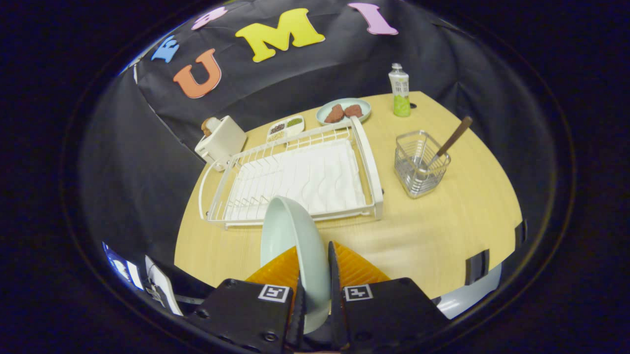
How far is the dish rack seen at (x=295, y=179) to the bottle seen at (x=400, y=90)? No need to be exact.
My estimate is 43 cm.
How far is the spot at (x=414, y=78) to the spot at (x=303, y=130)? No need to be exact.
My estimate is 69 cm.
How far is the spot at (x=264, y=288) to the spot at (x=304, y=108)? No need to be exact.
My estimate is 84 cm.
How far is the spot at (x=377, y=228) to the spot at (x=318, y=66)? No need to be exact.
My estimate is 76 cm.
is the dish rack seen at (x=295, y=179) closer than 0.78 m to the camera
yes
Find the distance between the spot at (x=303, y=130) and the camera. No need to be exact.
The depth is 56 cm.
